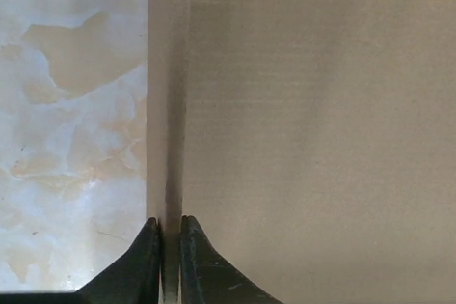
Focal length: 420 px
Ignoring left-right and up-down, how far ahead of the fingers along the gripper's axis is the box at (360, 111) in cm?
5.7 cm

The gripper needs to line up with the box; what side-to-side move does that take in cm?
Right: 8.3 cm

